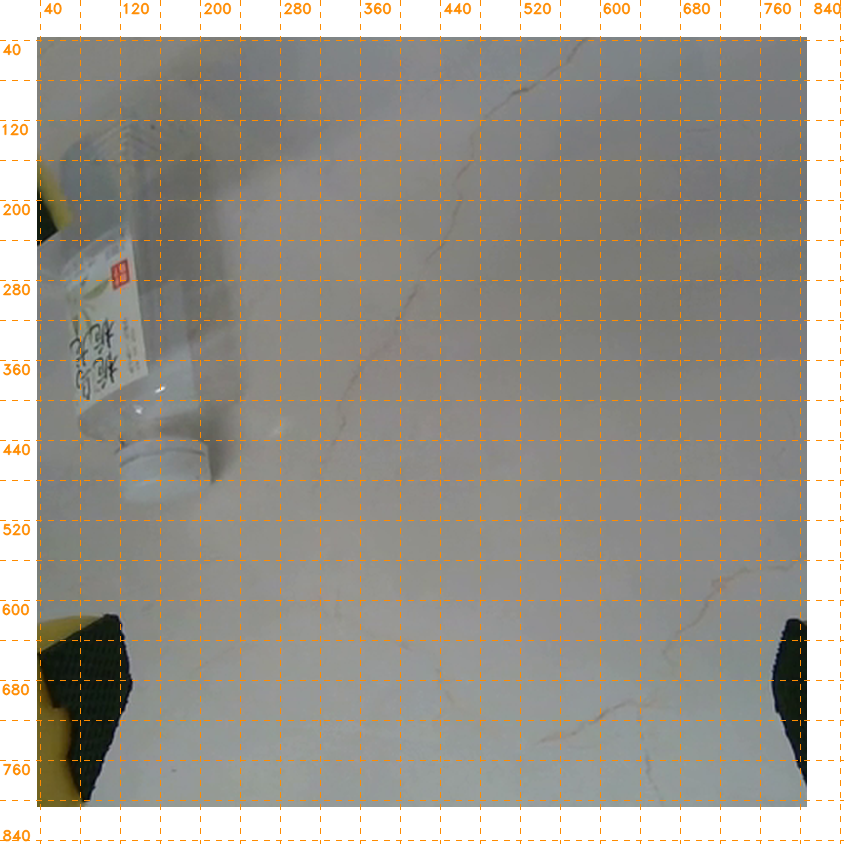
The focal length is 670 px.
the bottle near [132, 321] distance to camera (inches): 12
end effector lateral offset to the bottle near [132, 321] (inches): left 6
